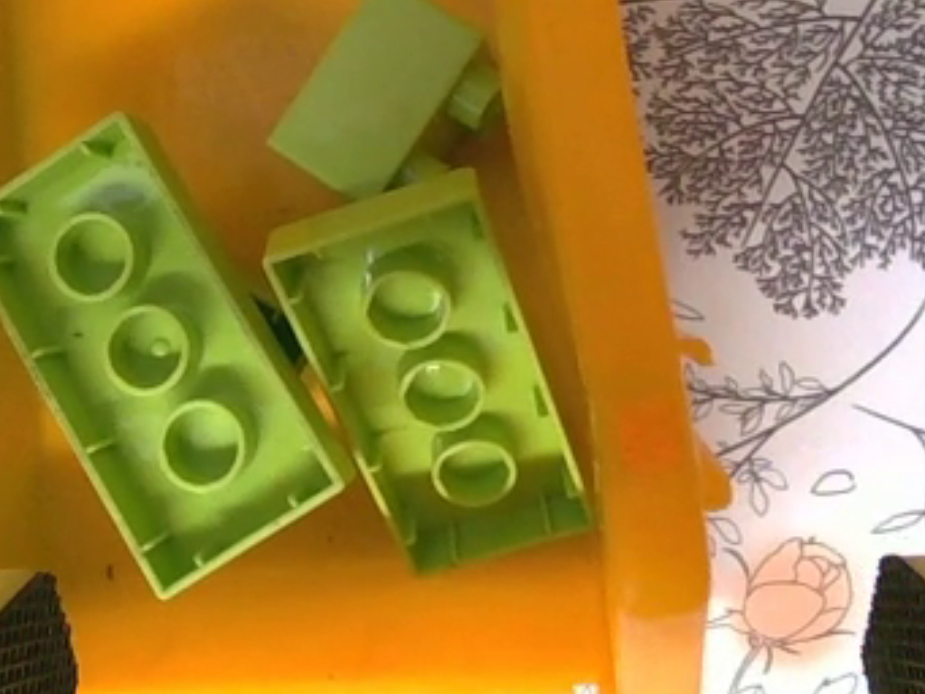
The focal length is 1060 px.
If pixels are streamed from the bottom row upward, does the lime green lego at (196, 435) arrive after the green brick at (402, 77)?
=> no
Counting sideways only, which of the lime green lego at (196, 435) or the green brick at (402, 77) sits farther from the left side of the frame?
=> the green brick
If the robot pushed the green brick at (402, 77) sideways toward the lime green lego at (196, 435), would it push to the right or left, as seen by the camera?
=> left
